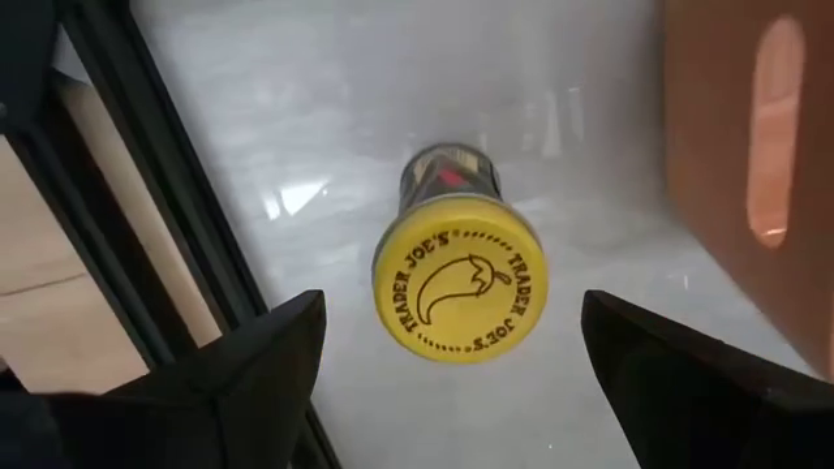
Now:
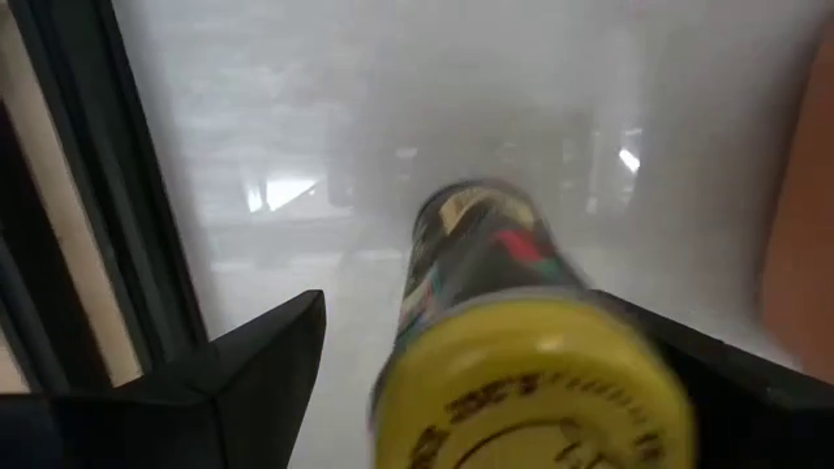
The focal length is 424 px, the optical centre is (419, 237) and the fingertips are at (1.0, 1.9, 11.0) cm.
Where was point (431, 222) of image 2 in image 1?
[409, 180]
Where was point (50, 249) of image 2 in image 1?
[142, 256]
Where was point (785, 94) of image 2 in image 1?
[652, 44]
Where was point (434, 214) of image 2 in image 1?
[410, 175]
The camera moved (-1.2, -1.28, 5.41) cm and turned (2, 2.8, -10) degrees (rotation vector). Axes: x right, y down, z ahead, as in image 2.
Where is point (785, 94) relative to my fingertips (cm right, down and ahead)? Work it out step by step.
In image 1: (652, 44)
Lens distortion: small
With the camera's turn undone = (652, 44) rotated by (-2, -2.8, 10) degrees = (650, 106)
Shift in x = 650 − 785 = -135 px
Pixels from centre = 650 − 419 = 231 px
Depth = (focal length × move right − pixels from centre × move ahead) ÷ shift = (424 × (-1.2) − 231 × 5.41) ÷ (-135) = (-508.8 − 1249.71) ÷ (-135) = -1758.51 ÷ (-135) = 13.0 cm
Right of the camera ≈ 11.4 cm
Down from the camera ≈ -4.5 cm
From the fingertips = (right, down, depth) − fingertips = (11.4, -4.5, 13.0) − (1.0, 1.9, 11.0) = (10.4, -6.4, 2.0) cm
Between the fingers? no
